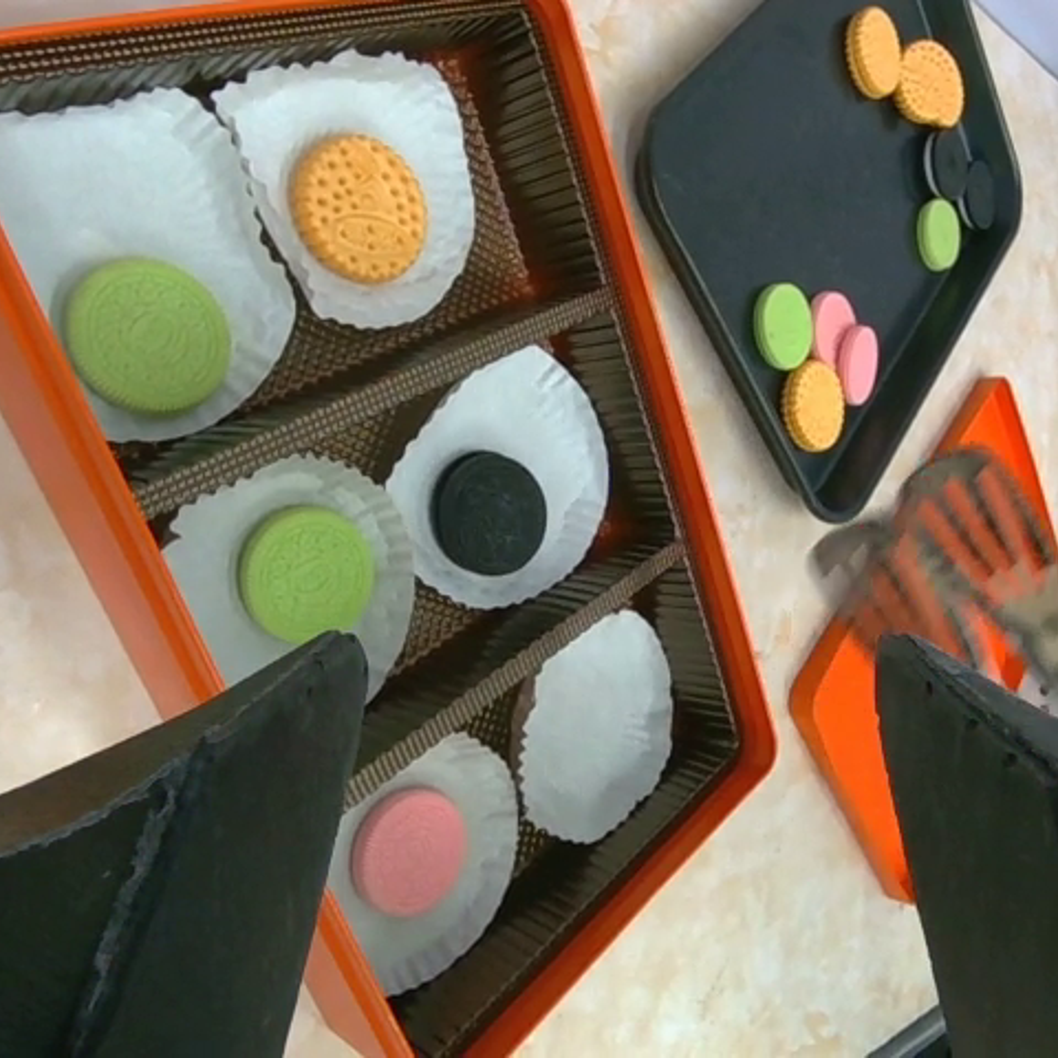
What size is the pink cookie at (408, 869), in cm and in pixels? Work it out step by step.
True size ≈ 4.6 cm
Endpoints: (408, 787), (408, 915)
Size in pixels = 915 − 787 = 128 px
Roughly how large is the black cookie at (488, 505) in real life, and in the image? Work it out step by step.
True size ≈ 4.6 cm
Endpoints: (488, 450), (488, 574)
Size in pixels = 574 − 450 = 124 px
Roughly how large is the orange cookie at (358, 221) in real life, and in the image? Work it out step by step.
True size ≈ 4.9 cm
Endpoints: (358, 133), (358, 283)
Size in pixels = 283 − 133 = 150 px
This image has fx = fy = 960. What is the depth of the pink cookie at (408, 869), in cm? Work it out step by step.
Depth = focal length × true size ÷ size in pixels = 960 × 4.6 ÷ 128 = 34.5 cm
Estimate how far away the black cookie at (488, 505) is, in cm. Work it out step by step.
Depth = focal length × true size ÷ size in pixels = 960 × 4.6 ÷ 124 = 35.6 cm
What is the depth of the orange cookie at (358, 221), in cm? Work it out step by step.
Depth = focal length × true size ÷ size in pixels = 960 × 4.9 ÷ 150 = 31.4 cm
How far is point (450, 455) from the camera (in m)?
0.350
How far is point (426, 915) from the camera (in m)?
0.341
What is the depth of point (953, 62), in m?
0.607
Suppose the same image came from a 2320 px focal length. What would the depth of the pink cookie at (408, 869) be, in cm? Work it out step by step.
Depth = focal length × true size ÷ size in pixels = 2320 × 4.6 ÷ 128 = 83.4 cm
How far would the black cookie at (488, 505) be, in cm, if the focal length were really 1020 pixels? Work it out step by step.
Depth = focal length × true size ÷ size in pixels = 1020 × 4.6 ÷ 124 = 37.8 cm
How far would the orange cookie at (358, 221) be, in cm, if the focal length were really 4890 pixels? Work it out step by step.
Depth = focal length × true size ÷ size in pixels = 4890 × 4.9 ÷ 150 = 159.7 cm
